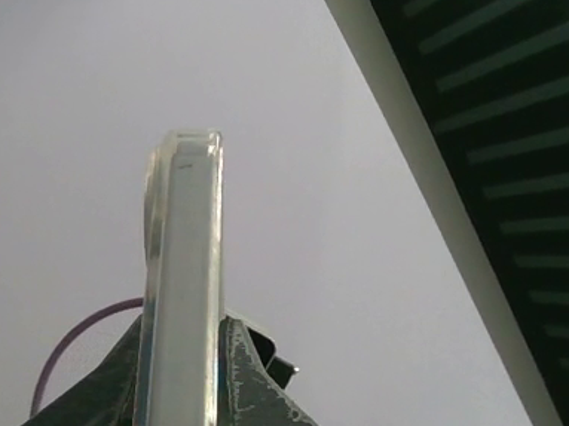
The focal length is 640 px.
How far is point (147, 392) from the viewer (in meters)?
0.085

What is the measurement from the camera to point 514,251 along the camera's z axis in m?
2.951

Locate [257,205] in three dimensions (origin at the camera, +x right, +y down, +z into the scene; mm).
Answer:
(-36, -9, 823)

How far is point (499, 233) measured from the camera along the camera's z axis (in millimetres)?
2984

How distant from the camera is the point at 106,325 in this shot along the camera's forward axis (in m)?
0.741

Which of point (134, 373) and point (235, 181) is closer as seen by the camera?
point (134, 373)

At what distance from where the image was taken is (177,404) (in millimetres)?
84

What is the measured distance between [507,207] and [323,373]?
229.2 cm

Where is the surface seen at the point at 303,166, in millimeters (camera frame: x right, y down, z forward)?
(23, -60, 850)

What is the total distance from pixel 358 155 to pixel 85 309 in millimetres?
412

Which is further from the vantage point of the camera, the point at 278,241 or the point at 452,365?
the point at 452,365

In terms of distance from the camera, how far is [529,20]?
254.1 centimetres

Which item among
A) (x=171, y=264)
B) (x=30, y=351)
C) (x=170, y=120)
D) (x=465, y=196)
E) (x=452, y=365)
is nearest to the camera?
(x=171, y=264)

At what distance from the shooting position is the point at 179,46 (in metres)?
0.810

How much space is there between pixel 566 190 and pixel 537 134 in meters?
0.253

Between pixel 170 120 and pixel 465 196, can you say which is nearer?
pixel 170 120

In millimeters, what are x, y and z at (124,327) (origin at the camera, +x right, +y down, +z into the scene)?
(-193, 137, 750)

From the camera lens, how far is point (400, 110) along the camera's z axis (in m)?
2.980

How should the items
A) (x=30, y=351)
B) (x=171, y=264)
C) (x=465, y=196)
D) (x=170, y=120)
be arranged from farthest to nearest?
(x=465, y=196) → (x=170, y=120) → (x=30, y=351) → (x=171, y=264)

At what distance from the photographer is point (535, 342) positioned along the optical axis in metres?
3.037

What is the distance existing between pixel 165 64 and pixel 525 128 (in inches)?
87.96

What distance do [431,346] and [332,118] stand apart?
0.338 m
